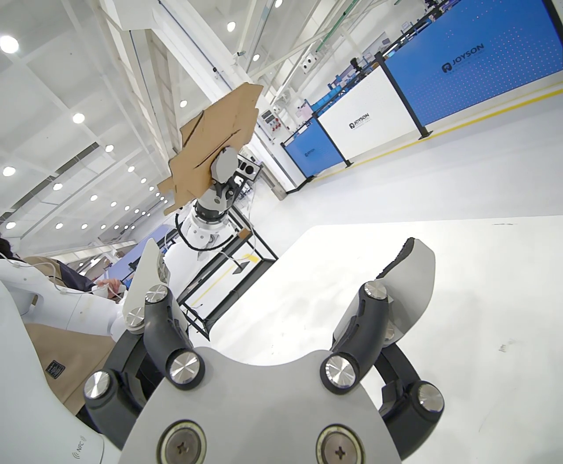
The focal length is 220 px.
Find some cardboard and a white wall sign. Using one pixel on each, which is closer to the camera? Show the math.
Cardboard: pixel (227, 123), depth ≈ 26.6 cm
White wall sign: pixel (370, 116), depth ≈ 267.9 cm
Depths: 26.6 < 267.9
Closer to the camera: cardboard
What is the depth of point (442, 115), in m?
2.133
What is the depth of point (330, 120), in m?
3.083
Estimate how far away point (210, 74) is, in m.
2.946
